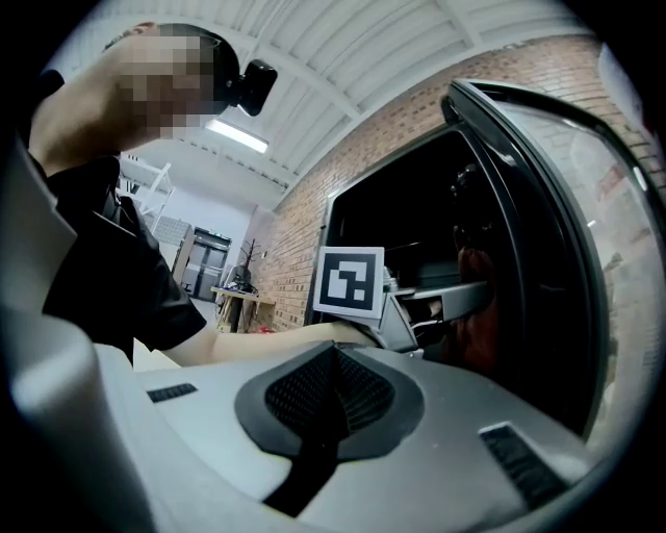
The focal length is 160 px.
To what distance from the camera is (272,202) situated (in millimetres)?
2644

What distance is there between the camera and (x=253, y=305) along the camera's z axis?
2.028 m

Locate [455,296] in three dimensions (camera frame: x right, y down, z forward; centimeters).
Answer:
(11.6, 3.2, 12.8)

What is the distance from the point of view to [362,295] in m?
0.136

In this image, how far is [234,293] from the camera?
1.262m

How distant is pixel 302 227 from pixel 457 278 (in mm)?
1329

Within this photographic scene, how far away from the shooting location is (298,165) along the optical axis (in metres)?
2.196

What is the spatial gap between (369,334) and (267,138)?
264.1 centimetres

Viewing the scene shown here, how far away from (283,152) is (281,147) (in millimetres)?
93

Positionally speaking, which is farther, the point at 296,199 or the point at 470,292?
the point at 296,199

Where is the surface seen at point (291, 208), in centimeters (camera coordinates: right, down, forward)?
(-55.1, -70.8, 192.1)

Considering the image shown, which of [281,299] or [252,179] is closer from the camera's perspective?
[281,299]

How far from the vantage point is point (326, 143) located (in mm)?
1729

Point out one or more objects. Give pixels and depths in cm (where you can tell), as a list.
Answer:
- bare forearm [271,339]
- black open fridge [416,198]: 30.5 cm
- dim reddish-brown cloth [477,334]
- red brick wall [297,259]: 135.4 cm

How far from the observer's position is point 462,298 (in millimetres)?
127

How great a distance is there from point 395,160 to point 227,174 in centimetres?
301.5

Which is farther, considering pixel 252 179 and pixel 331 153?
pixel 252 179

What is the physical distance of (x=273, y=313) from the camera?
147.7 centimetres
